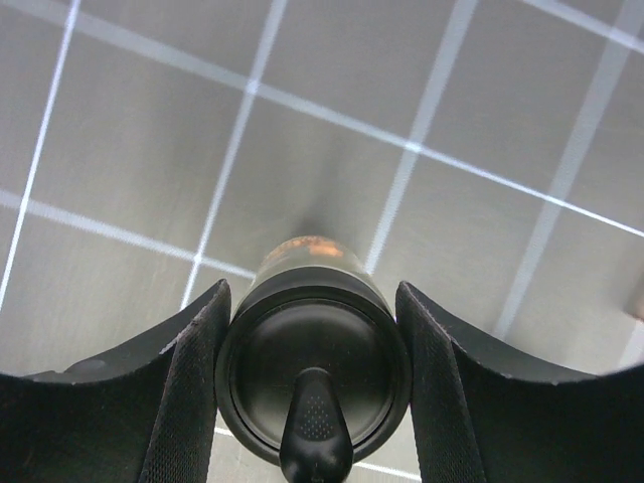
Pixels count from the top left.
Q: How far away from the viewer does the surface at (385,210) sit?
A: 9.9 in
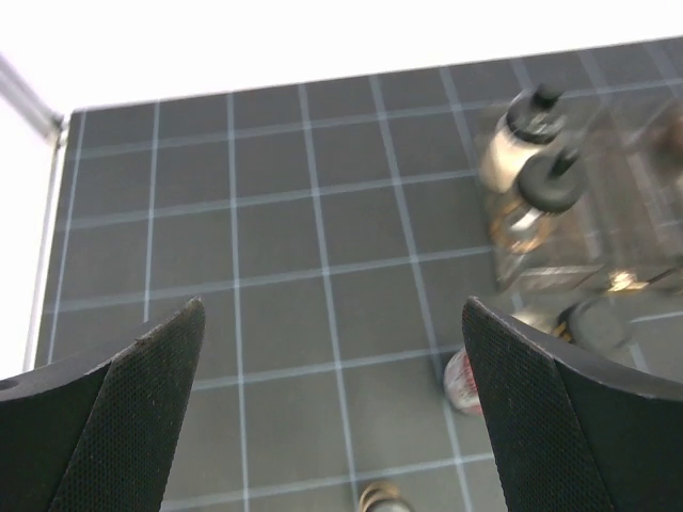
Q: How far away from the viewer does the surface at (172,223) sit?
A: 20.3 in
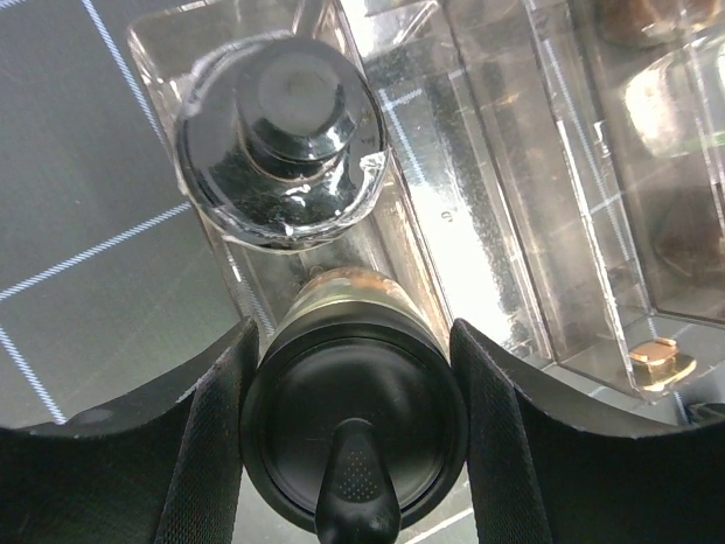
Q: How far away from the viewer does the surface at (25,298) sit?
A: 8.1 in
